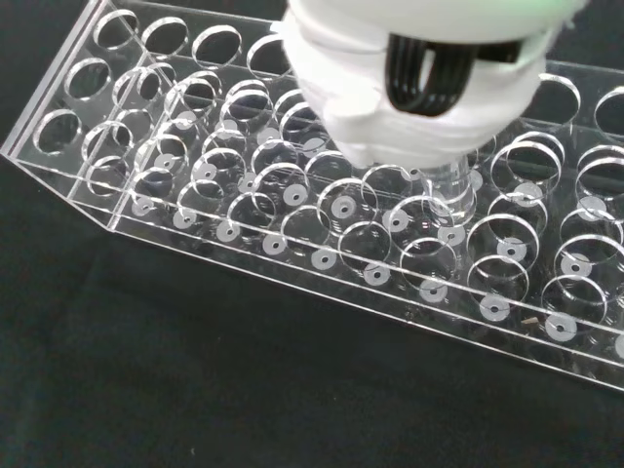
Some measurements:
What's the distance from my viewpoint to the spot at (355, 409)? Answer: 22.7 centimeters from the camera.
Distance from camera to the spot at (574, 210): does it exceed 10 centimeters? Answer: Yes.
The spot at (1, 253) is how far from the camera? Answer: Approximately 29.7 centimeters.
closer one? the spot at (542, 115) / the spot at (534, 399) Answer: Going with the spot at (534, 399).
